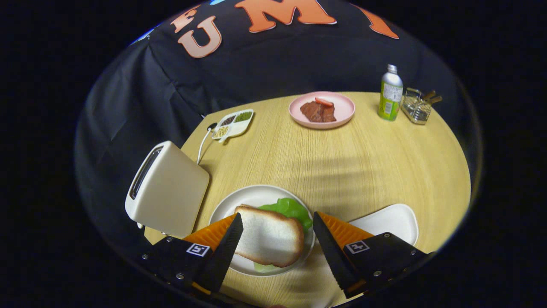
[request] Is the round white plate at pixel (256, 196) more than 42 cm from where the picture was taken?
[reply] No.
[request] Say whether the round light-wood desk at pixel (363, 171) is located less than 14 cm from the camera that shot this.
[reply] No.
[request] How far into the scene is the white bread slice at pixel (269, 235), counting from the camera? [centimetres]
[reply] 18.3 cm.
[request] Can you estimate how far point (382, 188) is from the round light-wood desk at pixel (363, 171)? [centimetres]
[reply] 5.9 cm.
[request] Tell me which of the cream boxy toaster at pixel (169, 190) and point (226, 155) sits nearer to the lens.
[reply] The cream boxy toaster at pixel (169, 190).
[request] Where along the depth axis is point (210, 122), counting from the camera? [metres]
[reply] 0.619 m.
